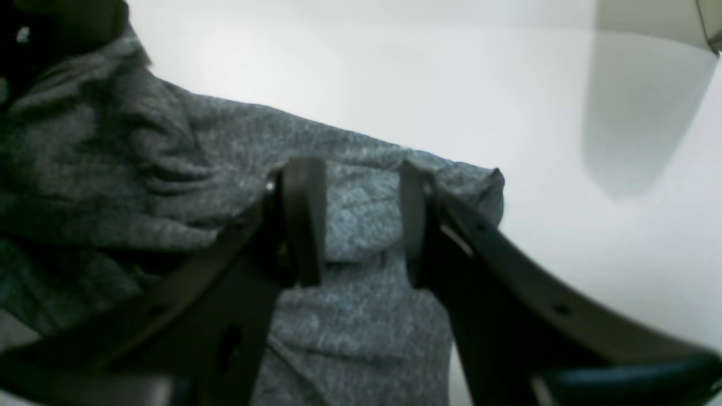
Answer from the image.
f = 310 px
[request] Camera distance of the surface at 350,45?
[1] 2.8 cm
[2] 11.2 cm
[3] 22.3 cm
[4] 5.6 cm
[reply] 3
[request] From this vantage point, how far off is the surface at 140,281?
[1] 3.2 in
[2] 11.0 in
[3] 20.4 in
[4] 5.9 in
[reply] 4
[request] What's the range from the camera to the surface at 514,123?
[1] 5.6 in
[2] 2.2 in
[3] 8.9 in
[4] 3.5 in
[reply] 3
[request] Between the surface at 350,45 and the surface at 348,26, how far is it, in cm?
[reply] 1.6 cm.
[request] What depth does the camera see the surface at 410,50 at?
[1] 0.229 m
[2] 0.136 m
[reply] 1
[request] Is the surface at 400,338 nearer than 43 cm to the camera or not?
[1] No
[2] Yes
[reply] 2
